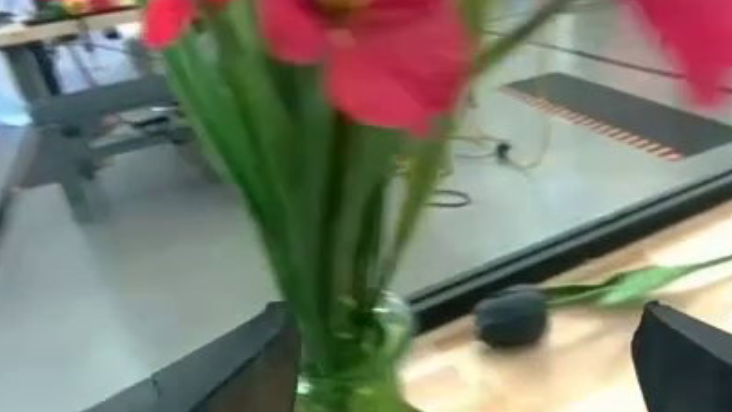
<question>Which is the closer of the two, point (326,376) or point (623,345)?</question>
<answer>point (326,376)</answer>
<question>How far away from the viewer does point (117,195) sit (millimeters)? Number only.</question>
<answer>2889</answer>
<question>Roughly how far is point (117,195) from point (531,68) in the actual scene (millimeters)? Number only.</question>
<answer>2565</answer>
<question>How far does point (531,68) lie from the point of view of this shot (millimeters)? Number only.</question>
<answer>3783</answer>
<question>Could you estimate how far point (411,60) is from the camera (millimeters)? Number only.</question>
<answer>78</answer>
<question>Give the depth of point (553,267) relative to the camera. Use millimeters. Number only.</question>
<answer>396</answer>
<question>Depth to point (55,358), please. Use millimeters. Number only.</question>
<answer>1821</answer>
